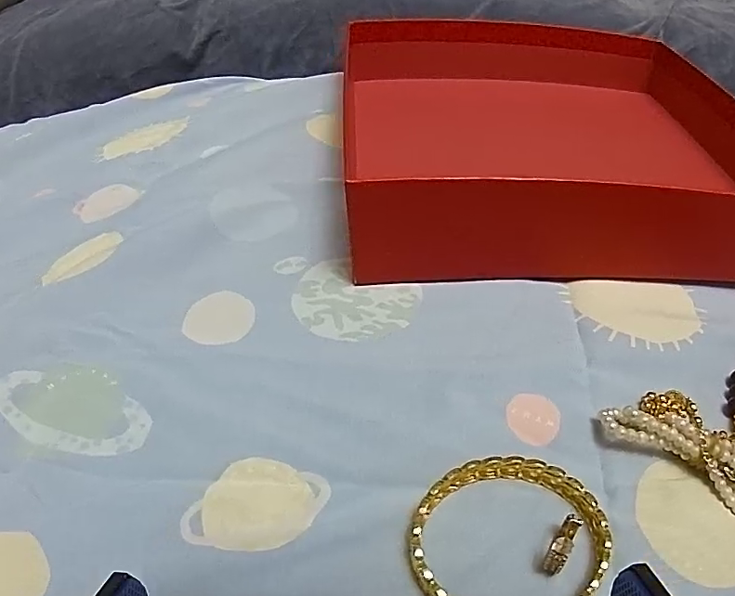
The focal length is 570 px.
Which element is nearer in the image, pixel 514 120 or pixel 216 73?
pixel 514 120

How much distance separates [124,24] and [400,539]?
2.922ft

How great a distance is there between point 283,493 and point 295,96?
1.003 feet

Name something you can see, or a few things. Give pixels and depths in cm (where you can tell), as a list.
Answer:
- red box (577,180): 20.5 cm
- gold bangle (509,544)

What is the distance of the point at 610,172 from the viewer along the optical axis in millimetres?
309

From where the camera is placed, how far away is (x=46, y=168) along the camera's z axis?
0.347 metres

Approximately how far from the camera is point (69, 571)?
5.71 inches

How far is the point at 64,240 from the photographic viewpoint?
10.85 inches

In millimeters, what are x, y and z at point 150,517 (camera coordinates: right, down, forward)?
(-68, 65, 160)

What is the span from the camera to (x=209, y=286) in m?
0.240

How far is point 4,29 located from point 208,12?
0.410 m

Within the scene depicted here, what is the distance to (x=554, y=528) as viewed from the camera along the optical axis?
0.507 ft

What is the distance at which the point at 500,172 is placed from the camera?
0.305 m

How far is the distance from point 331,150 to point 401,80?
0.120m

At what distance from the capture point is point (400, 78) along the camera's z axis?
40.5 centimetres

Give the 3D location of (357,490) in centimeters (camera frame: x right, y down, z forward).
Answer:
(-0.3, 5.8, 16.7)

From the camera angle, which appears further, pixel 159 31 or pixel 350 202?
pixel 159 31

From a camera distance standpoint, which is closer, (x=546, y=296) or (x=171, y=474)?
(x=171, y=474)
